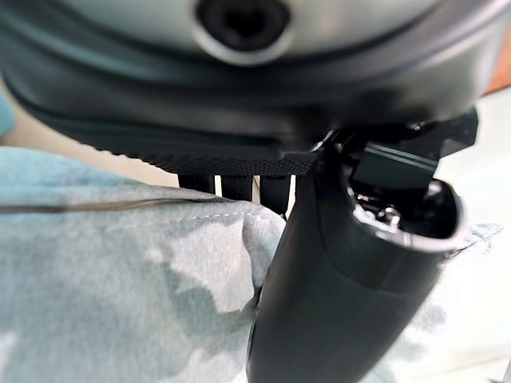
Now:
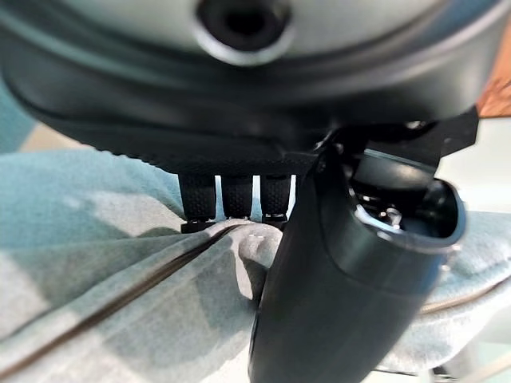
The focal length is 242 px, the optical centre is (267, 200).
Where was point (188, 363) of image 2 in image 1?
out of view
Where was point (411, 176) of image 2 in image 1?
moved
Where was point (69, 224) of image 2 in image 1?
out of view
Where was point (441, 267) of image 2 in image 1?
on the gripper
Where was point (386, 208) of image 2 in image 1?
on the gripper
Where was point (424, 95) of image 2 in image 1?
on the gripper
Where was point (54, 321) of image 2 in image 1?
out of view
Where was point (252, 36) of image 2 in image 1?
on the gripper
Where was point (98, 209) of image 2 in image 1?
out of view
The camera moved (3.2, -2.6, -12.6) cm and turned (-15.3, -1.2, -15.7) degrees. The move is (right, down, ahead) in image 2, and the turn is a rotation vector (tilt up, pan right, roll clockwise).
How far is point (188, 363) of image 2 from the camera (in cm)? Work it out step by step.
Match in image 1: out of view, so can't triangulate
Depth ≈ 9.8 cm
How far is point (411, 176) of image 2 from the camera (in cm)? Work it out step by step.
Match in image 1: it moved, so can't triangulate
Depth ≈ 6.4 cm
